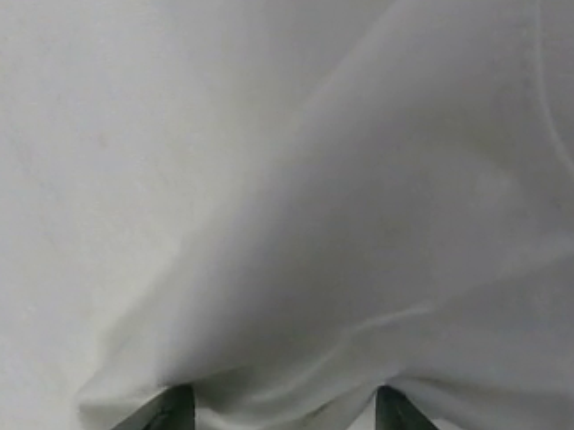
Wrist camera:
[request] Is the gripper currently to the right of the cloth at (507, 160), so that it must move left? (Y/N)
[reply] N
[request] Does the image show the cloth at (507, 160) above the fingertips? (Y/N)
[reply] Y
